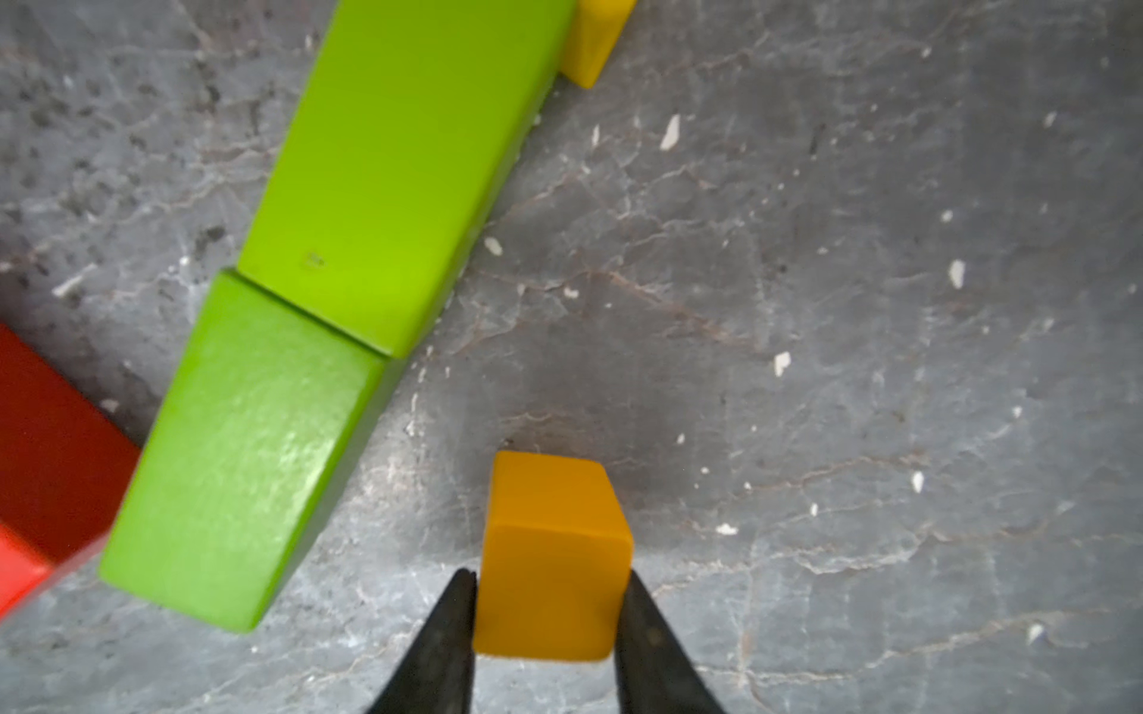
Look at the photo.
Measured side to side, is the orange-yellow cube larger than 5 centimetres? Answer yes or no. No
